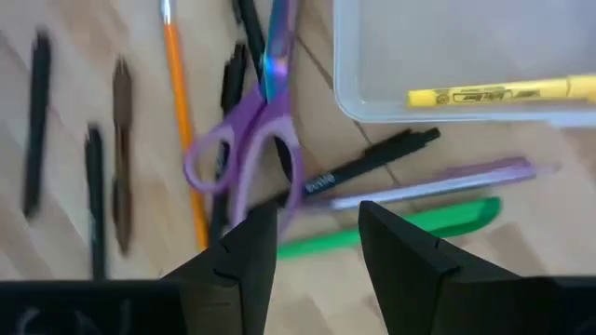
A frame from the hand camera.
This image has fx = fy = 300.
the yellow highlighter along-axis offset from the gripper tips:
6.7 centimetres
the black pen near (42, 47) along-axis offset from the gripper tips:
14.3 centimetres
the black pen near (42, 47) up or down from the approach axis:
up
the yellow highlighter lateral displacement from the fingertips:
right by 13.5 centimetres
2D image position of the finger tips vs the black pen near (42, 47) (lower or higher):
lower
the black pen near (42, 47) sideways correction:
left by 19.9 centimetres
